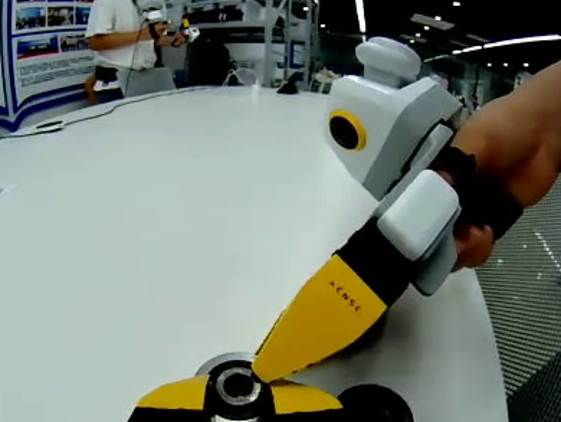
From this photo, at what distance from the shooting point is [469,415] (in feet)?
0.38

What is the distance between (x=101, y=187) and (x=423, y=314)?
360 mm

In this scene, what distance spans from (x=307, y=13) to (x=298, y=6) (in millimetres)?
203

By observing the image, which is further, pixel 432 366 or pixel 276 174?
pixel 276 174

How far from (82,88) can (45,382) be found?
105.32 inches

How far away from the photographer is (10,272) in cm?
17.2

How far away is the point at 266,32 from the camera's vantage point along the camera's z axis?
6.779 ft

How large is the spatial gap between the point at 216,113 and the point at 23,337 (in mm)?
748

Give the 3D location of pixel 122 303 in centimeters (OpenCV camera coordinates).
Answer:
(-10.0, 5.8, 17.0)

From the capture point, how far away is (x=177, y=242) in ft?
0.78

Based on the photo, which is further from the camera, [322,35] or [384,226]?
[322,35]

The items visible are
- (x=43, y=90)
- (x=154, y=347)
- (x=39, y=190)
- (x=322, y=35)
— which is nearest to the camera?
(x=154, y=347)

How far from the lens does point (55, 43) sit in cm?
159.2

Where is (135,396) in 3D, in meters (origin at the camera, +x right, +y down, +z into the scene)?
(-0.068, 0.090, 0.116)

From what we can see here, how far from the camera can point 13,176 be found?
1.166 ft

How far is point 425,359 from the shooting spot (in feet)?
0.51

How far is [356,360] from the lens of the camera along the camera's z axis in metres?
0.15

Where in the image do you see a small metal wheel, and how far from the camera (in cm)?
(236, 392), 10.8 cm
